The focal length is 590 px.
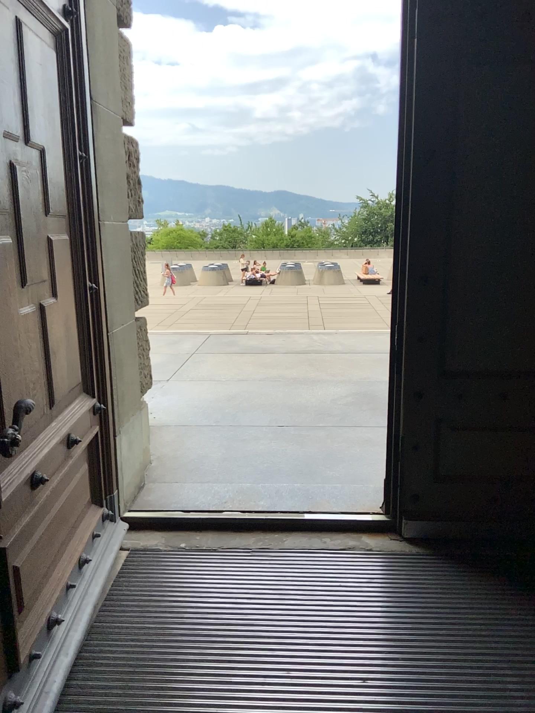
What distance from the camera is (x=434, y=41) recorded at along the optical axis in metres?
2.41

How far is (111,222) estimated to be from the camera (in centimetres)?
275

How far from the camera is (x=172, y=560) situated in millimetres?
2652

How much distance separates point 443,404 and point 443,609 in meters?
0.88

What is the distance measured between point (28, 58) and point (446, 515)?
2.51 metres

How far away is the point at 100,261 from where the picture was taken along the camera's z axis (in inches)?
101

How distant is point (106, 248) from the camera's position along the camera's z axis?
8.72 feet

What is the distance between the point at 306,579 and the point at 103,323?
4.64ft

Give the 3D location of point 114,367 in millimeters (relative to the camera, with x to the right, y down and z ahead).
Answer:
(-733, 63, 2811)

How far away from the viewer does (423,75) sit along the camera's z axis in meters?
2.42

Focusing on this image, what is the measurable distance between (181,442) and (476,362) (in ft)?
6.94

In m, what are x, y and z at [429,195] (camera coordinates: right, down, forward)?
(0.69, -0.68, 2.54)

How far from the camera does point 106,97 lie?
2627 millimetres

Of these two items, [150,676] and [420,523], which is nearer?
[150,676]

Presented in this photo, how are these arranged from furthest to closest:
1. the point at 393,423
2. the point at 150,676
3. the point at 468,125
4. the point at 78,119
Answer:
the point at 393,423 > the point at 468,125 > the point at 78,119 > the point at 150,676

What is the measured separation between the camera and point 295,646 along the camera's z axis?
83.1 inches

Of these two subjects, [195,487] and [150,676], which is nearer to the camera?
[150,676]

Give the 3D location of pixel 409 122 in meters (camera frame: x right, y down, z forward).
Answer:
(0.59, -0.96, 2.46)

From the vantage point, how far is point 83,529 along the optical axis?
2.38 meters

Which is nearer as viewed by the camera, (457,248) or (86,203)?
(86,203)

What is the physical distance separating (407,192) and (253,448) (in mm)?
2028

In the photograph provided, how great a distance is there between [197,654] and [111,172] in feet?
6.78

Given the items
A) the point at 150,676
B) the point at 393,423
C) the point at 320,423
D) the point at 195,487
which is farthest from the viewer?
the point at 320,423
